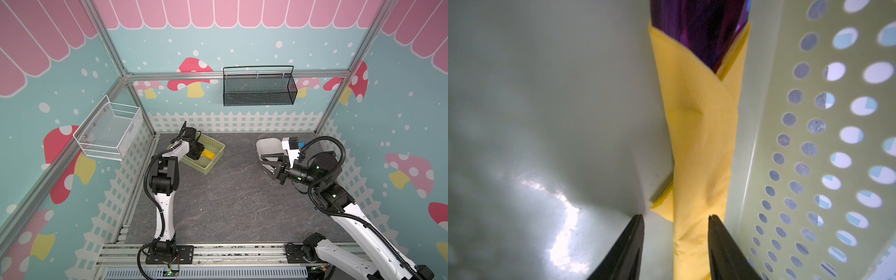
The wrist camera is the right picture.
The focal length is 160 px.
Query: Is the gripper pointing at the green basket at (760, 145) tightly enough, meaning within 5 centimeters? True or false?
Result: false
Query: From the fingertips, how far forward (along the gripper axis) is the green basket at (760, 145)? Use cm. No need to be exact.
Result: 5
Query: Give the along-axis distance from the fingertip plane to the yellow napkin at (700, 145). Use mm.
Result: 8
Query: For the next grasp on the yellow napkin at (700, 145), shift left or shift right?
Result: right
